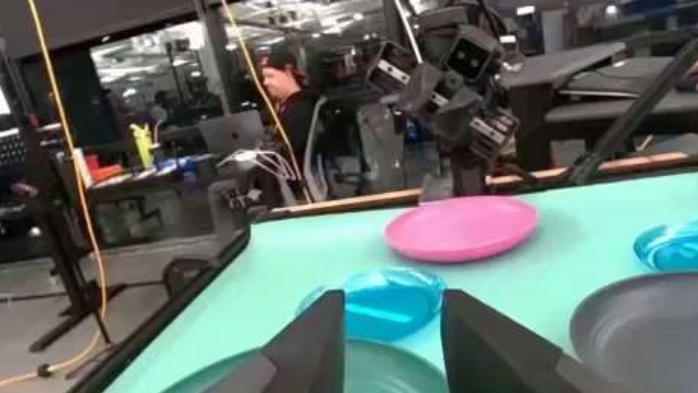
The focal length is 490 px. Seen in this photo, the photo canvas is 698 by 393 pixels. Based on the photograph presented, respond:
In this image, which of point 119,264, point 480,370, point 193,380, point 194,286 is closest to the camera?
point 480,370

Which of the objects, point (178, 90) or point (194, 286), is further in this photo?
point (178, 90)

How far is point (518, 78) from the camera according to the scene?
1140 mm

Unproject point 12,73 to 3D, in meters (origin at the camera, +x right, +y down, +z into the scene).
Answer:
(-1.683, -0.613, 2.459)

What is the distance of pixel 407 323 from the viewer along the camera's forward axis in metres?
0.458

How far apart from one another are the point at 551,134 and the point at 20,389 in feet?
8.587

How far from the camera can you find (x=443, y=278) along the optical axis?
53.5 centimetres

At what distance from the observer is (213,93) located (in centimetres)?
313.7

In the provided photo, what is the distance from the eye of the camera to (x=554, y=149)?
110.0 cm

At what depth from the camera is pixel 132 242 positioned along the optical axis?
12.910ft

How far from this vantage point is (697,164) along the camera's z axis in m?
0.708

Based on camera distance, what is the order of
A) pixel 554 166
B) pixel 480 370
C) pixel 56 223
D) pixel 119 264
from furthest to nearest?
pixel 119 264 > pixel 56 223 > pixel 554 166 > pixel 480 370

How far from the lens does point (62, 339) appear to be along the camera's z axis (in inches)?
107.97

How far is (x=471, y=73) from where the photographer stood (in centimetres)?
58.1

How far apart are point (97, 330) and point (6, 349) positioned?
53.7 cm

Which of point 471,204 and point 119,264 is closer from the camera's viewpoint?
point 471,204

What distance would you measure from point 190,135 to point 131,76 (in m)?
0.820

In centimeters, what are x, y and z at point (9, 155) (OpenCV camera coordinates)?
(-163.2, -19.6, 234.3)

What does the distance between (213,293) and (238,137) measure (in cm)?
201.1

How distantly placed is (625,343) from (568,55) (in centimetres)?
120.7

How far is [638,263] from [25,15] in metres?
3.545

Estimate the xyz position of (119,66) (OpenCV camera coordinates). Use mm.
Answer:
(-1470, -830, 3159)
